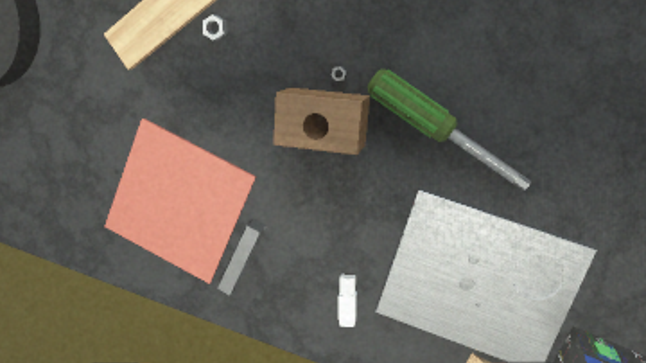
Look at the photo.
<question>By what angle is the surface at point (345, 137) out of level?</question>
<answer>0°.</answer>
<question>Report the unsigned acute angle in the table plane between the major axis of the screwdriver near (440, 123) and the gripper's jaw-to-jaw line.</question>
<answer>33°.</answer>
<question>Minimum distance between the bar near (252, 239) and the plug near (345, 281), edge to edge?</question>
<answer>7.1 cm.</answer>
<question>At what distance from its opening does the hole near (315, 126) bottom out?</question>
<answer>3.4 cm.</answer>
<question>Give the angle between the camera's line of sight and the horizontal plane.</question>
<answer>71°.</answer>
